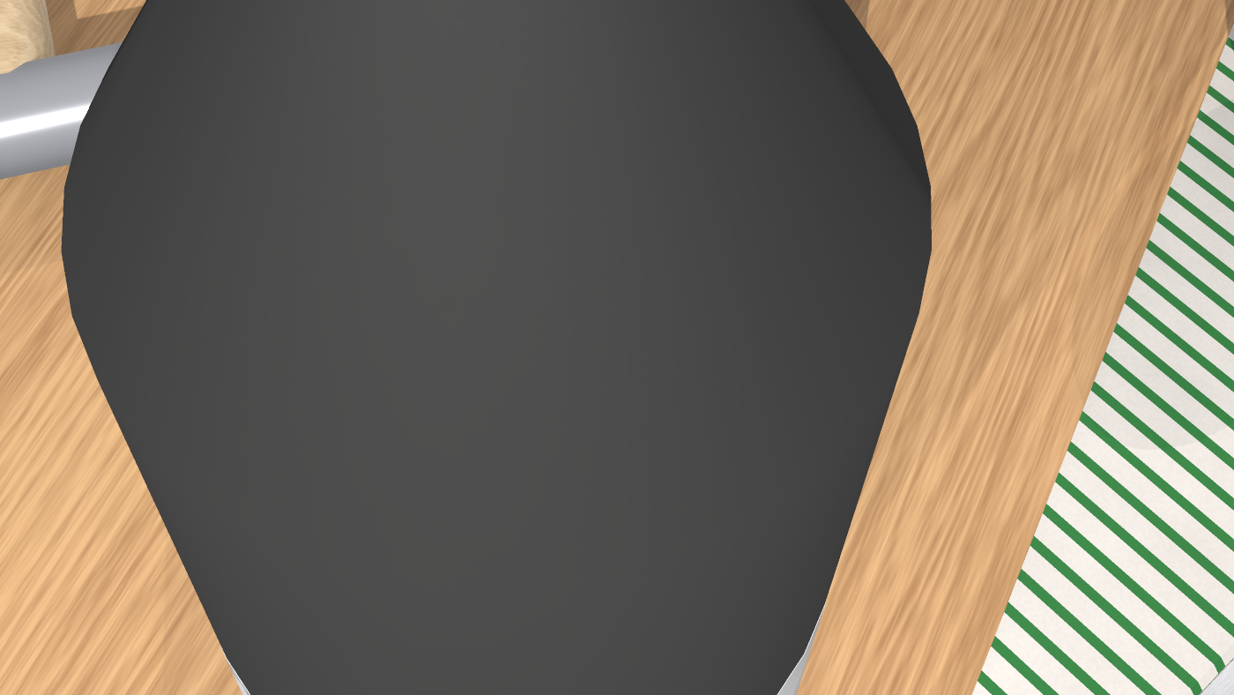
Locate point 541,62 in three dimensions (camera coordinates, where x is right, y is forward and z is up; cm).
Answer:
(-0.6, 14.1, 2.2)

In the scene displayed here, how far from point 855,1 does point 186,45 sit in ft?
1.198

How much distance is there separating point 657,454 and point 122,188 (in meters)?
0.054

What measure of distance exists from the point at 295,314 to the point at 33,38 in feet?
1.100

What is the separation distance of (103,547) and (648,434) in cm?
28.5

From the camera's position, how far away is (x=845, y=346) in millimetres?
173

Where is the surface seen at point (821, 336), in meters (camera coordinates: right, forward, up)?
(0.019, 0.170, 0.001)

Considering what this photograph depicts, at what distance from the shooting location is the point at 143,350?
17.1 centimetres

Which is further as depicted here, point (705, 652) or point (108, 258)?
point (705, 652)

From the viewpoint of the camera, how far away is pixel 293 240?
153 millimetres

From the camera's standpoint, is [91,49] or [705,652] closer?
[705,652]

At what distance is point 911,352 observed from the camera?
0.449 metres

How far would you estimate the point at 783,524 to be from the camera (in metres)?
0.181

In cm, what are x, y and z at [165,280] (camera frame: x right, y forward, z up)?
(-4.0, 16.5, 0.6)

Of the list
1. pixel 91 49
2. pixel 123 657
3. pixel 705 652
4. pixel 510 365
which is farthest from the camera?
pixel 91 49

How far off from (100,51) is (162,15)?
0.308 meters

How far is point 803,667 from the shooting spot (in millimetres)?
265

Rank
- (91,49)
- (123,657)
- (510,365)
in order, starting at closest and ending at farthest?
1. (510,365)
2. (123,657)
3. (91,49)

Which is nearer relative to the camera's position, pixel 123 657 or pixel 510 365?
pixel 510 365

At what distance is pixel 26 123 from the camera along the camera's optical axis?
0.448m

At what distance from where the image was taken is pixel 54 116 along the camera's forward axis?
1.473 ft

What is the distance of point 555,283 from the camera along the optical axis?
0.499ft

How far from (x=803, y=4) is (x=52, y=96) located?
1.066 feet
